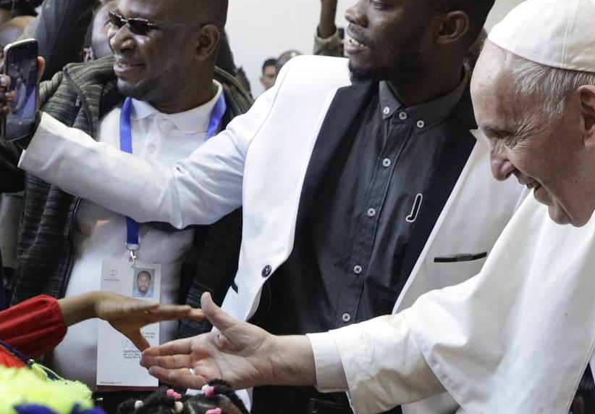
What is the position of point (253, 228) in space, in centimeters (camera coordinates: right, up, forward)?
(-11, -5, 251)

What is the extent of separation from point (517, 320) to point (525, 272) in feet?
0.37

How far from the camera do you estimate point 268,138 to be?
256 centimetres

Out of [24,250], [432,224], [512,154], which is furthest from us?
[24,250]

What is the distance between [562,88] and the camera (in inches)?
74.2

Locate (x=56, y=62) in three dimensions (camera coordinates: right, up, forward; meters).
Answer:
(-0.79, 0.47, 3.19)

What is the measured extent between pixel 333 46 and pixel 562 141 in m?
2.75

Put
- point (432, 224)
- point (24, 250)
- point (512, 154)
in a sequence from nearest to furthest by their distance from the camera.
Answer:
point (512, 154) → point (432, 224) → point (24, 250)

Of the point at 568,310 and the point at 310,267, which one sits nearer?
the point at 568,310

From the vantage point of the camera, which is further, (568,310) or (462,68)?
(462,68)

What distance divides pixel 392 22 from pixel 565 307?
34.7 inches

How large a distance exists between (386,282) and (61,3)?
1.46 meters

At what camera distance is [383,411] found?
2296 mm

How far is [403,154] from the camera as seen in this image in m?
2.48

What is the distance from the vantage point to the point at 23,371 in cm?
93

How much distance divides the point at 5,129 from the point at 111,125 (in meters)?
0.52

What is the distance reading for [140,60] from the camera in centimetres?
284

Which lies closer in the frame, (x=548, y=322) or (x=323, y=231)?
(x=548, y=322)

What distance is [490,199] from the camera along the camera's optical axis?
2.38 m

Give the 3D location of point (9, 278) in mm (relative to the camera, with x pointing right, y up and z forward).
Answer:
(-1297, -319, 4364)

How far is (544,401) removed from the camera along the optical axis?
2.06 metres

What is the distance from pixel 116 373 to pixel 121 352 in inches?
2.3

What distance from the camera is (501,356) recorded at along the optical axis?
2181 millimetres
